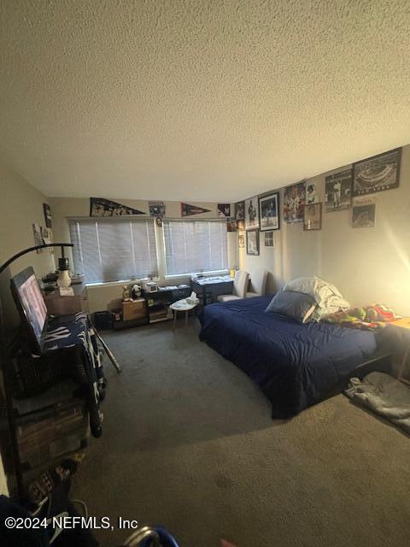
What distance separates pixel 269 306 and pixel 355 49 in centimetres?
247

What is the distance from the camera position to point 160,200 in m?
4.11

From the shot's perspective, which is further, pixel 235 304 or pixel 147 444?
pixel 235 304

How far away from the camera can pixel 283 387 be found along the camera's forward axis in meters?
1.80

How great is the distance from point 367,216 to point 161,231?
10.7ft

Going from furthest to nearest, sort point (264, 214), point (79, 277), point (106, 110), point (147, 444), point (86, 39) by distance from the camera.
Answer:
point (264, 214) → point (79, 277) → point (147, 444) → point (106, 110) → point (86, 39)

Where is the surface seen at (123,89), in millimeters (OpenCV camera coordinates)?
(-432, -975, 1153)

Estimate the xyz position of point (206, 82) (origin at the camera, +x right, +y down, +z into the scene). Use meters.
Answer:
(0.01, -0.99, 1.13)

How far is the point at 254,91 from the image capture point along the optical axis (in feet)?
3.95

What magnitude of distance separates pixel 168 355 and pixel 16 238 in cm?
207

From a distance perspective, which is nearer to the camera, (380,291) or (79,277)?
(380,291)

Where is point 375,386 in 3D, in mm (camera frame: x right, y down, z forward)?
(1581, 1050, 2021)

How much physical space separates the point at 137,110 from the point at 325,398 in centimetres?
269

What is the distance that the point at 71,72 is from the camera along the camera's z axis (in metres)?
1.02

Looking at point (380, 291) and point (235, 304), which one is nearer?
point (380, 291)

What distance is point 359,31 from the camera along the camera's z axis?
2.90 feet

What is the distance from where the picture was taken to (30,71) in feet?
3.29

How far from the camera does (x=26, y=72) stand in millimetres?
1007

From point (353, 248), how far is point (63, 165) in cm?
339

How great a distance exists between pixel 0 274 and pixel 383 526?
278 cm

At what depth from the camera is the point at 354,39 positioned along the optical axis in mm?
919

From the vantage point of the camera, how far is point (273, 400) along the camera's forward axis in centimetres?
187

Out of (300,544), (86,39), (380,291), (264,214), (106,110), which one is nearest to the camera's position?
(86,39)
